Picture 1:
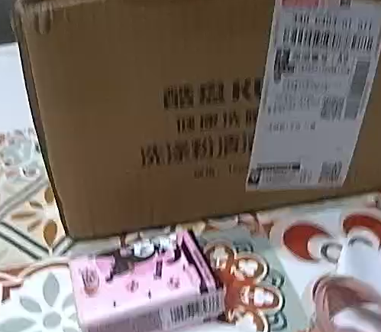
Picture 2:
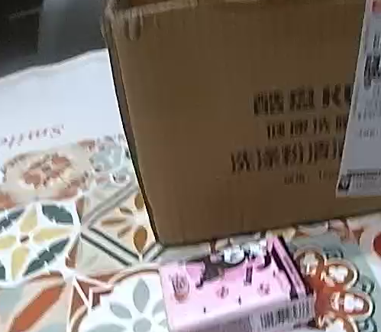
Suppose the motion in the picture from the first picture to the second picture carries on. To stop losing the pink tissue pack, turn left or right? Right.
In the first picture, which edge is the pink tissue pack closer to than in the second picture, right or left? Left.
